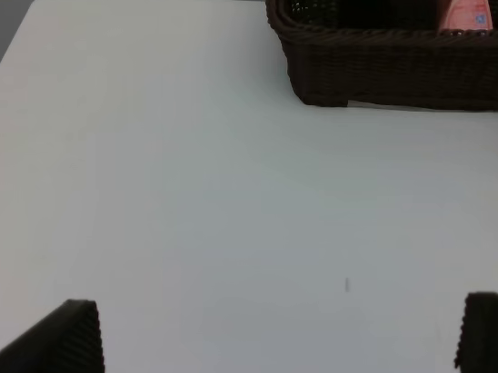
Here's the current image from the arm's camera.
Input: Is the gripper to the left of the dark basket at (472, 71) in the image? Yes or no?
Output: yes
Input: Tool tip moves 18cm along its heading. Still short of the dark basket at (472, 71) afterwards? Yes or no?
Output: yes
